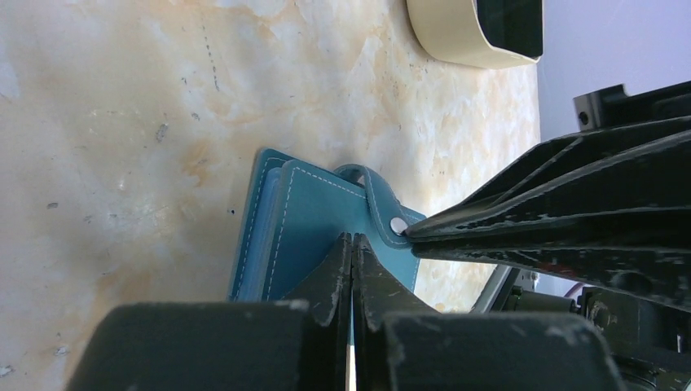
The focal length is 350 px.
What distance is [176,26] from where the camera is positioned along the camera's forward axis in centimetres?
11.3

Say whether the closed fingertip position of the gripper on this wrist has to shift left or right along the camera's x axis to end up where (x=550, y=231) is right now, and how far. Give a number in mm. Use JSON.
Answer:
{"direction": "right", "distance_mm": 68}

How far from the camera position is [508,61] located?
0.267 meters

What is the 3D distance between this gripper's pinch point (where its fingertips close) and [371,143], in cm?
6.9

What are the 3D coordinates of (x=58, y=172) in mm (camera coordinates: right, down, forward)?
(-76, -6, 91)

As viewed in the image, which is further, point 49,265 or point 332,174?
point 332,174

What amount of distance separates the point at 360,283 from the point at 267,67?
96 millimetres

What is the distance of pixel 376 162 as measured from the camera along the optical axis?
20.1 cm

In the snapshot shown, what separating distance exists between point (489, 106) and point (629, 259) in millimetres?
271

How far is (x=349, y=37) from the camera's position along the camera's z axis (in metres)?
0.180

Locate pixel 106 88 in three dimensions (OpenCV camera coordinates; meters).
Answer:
(-0.069, -0.030, 0.098)

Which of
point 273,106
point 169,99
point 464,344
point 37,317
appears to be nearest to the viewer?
point 464,344

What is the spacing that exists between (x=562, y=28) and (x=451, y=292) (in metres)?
0.464

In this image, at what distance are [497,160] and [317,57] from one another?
0.270 meters

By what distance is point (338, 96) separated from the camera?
0.573 ft

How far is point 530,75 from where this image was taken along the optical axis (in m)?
0.472

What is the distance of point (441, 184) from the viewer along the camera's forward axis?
26.8 centimetres

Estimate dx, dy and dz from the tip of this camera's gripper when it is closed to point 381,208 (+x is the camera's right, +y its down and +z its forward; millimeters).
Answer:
(14, -14, 12)

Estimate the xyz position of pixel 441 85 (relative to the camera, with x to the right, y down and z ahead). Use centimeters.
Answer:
(6.7, -8.2, 26.3)

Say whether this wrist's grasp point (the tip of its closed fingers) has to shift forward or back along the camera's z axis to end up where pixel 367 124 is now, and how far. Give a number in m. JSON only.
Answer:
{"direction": "forward", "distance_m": 0.044}

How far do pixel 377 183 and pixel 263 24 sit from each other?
82 mm

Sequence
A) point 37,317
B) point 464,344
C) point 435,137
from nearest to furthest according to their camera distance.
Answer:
point 464,344 → point 37,317 → point 435,137

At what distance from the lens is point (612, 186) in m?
0.103

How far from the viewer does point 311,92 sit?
16.0 centimetres

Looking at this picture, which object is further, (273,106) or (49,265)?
(273,106)

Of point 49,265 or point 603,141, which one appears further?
point 603,141
